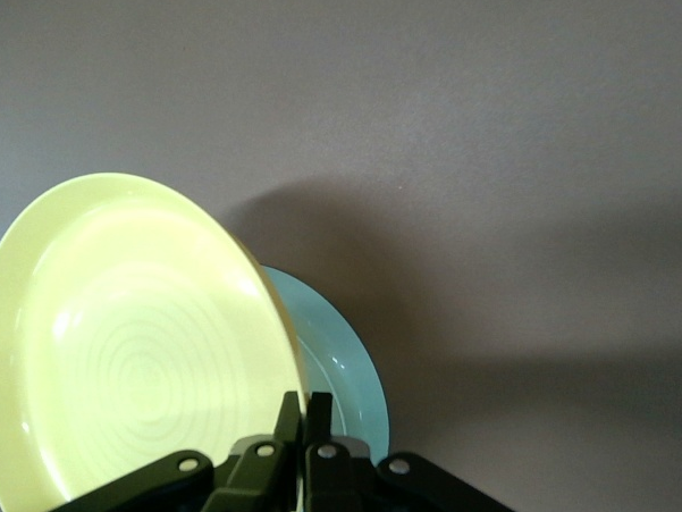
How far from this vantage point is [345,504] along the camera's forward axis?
9.0 centimetres

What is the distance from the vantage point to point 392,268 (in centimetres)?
23.6

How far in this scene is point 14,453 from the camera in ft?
0.60

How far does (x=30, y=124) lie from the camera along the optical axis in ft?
1.17

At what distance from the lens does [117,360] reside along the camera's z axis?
6.89 inches

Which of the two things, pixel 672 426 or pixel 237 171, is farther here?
pixel 237 171

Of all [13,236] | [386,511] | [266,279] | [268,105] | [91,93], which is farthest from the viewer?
[91,93]

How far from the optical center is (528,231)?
0.20 m

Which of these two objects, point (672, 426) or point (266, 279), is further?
point (672, 426)

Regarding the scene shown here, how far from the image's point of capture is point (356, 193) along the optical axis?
239 millimetres

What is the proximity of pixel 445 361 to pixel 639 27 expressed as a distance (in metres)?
0.17

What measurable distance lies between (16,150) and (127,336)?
11.90 inches

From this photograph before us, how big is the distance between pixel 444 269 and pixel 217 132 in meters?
0.16

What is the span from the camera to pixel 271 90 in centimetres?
25.3

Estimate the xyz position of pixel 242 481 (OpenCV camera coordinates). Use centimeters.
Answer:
(-2.4, 5.4, 10.5)

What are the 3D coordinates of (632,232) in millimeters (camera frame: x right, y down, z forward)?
(123, -10, 184)

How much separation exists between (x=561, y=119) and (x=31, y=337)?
9.68 inches

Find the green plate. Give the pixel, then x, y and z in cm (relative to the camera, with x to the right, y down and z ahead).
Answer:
[343, 367], at (0.1, 6.3, 24.8)
